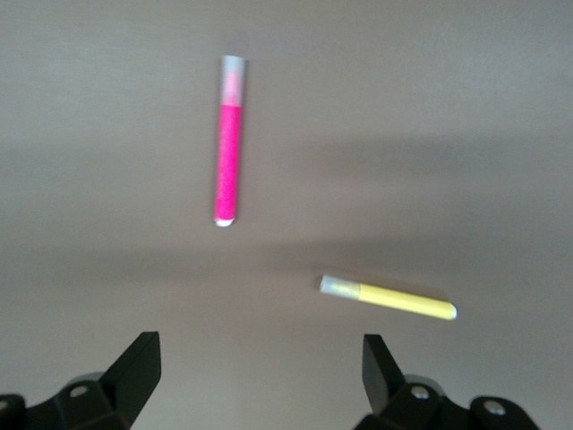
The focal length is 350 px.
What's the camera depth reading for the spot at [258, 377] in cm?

35.2

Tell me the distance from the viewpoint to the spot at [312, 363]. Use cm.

34.9

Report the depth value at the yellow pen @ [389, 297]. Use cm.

32.2

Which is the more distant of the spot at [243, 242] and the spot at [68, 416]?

spot at [243, 242]

